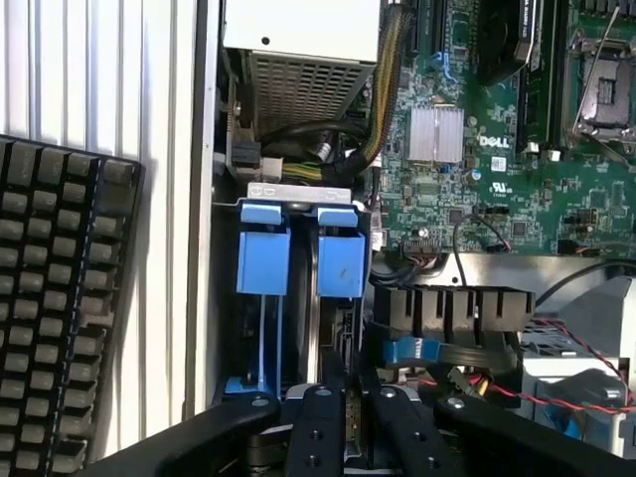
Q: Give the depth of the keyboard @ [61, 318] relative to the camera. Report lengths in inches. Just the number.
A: 11.0
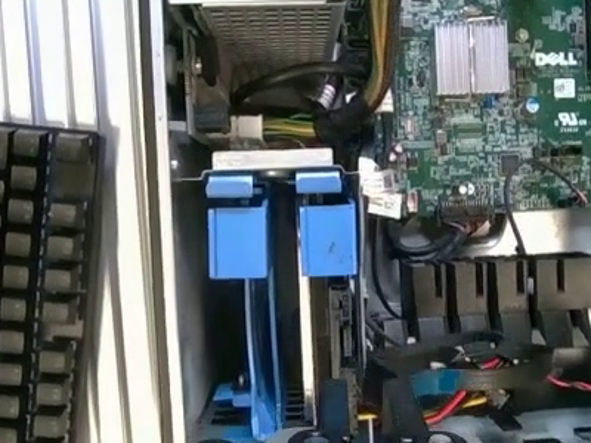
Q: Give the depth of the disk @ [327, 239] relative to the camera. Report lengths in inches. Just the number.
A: 8.6
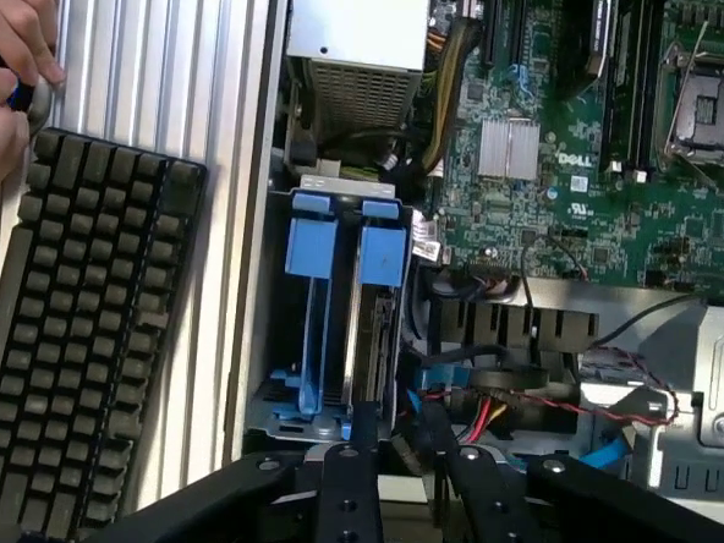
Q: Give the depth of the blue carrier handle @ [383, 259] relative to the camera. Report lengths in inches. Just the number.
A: 9.0
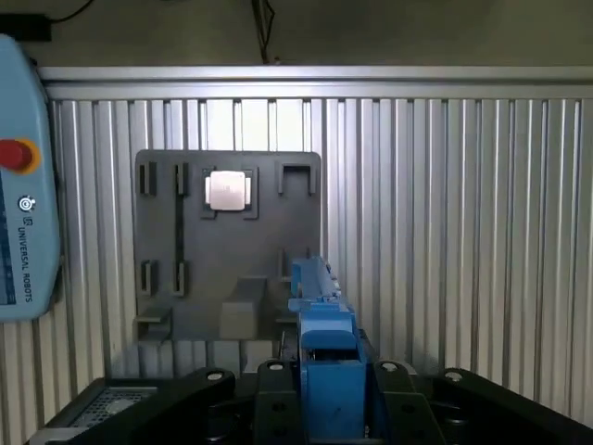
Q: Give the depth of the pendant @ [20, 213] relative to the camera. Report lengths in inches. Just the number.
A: 14.7
